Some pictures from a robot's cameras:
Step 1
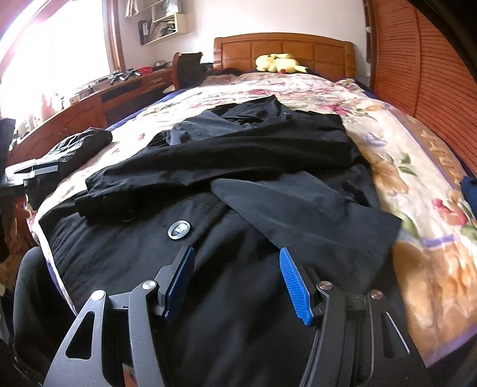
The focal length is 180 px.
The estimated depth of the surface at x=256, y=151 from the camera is 233 millimetres.
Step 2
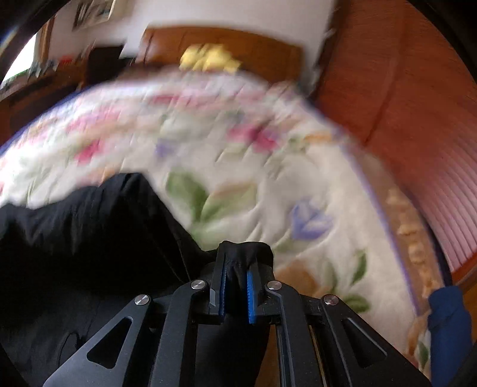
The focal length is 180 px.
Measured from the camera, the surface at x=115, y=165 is 291 millimetres away.
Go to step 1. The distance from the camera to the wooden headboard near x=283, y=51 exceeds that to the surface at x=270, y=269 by 1124 millimetres.
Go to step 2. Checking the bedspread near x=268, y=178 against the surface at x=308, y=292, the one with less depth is the surface at x=308, y=292.
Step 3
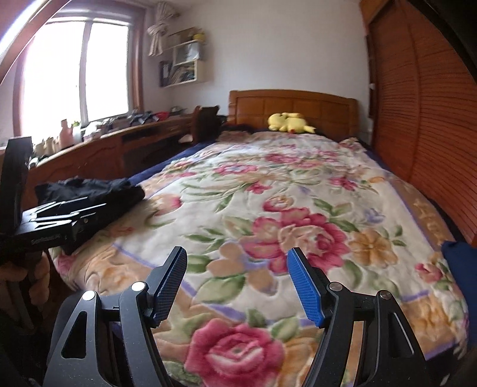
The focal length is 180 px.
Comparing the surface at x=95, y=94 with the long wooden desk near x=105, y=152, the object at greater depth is the surface at x=95, y=94.
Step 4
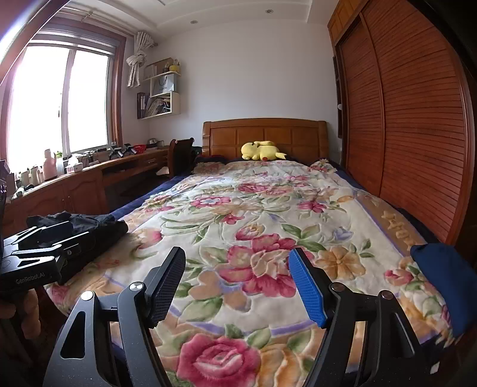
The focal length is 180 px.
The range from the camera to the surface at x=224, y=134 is 1932 millimetres.
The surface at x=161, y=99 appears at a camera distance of 1820 millimetres.
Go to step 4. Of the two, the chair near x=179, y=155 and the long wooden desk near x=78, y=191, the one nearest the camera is the long wooden desk.
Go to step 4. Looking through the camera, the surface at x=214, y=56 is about 1695 millimetres away.
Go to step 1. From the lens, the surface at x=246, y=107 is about 520 millimetres away.
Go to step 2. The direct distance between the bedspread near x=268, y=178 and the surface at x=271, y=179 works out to 6 millimetres.
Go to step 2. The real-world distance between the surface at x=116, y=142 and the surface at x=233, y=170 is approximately 277 millimetres.
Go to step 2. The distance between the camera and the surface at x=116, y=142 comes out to 350 millimetres.
